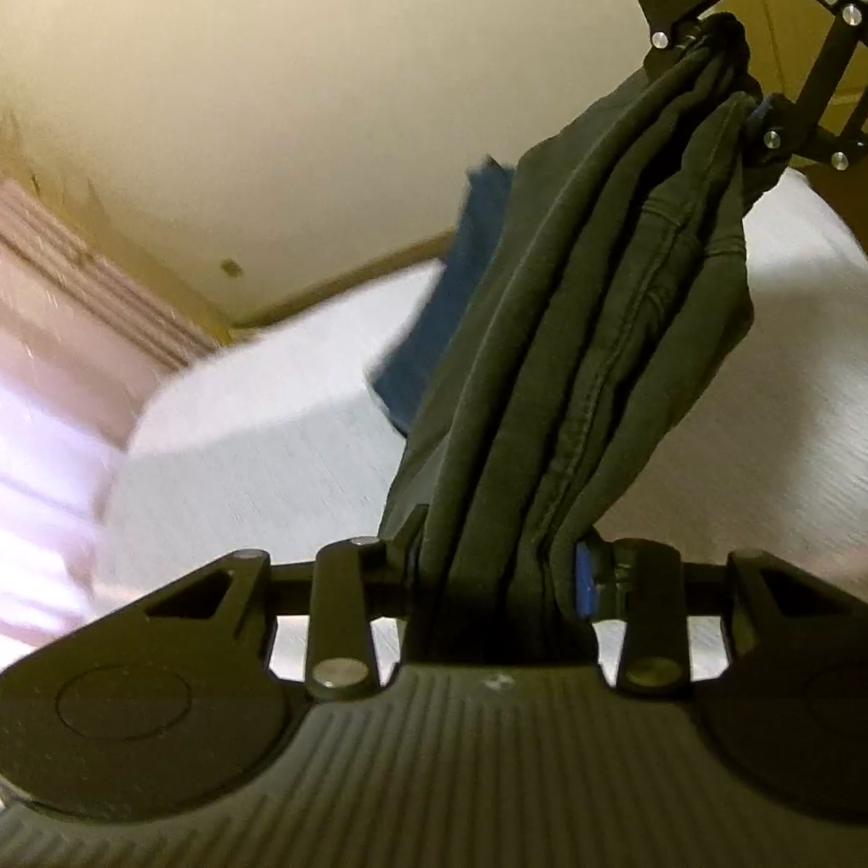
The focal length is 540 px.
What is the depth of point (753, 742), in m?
0.047
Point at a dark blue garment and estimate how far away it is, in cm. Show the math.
Pixel: (403, 377)
Opposite edges: (387, 412), (503, 166)
Apparent span = √((503 − 387)² + (412 − 166)²) = 272 px
Actual span ≈ 30.3 cm
Distance = focal length × actual span ÷ apparent span = 540 × 30.3 ÷ 272 = 60.2 cm
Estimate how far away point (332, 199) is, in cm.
163.1
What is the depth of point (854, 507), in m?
0.384
